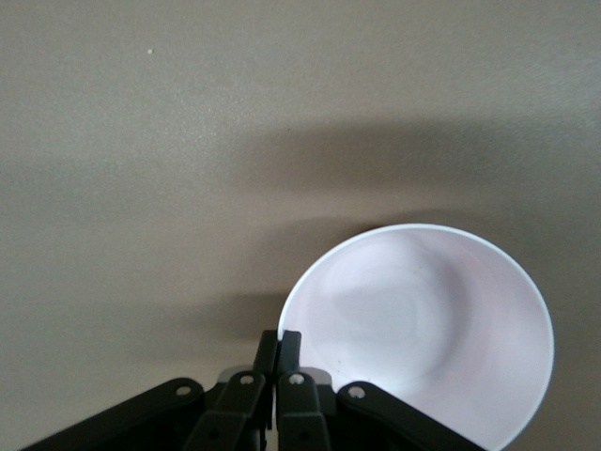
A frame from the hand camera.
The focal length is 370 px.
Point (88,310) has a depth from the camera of 7.7 in.
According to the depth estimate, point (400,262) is 7.2 in from the camera.
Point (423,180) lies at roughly 6.9 in from the camera.
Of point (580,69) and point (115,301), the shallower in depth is point (580,69).
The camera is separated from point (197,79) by 6.6 in.
